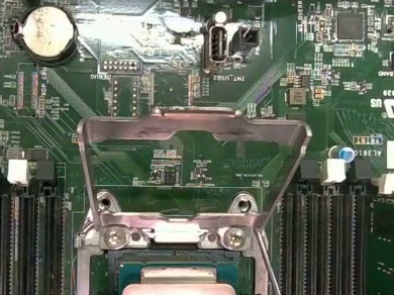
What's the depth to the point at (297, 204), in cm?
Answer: About 16.4 centimeters
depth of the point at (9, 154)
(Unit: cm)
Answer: About 15.1 centimeters
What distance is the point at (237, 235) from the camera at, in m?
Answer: About 0.161 meters
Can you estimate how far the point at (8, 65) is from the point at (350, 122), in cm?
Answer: About 14.1 centimeters
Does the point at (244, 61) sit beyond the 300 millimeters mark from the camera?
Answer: No
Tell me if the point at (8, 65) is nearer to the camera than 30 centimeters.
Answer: Yes
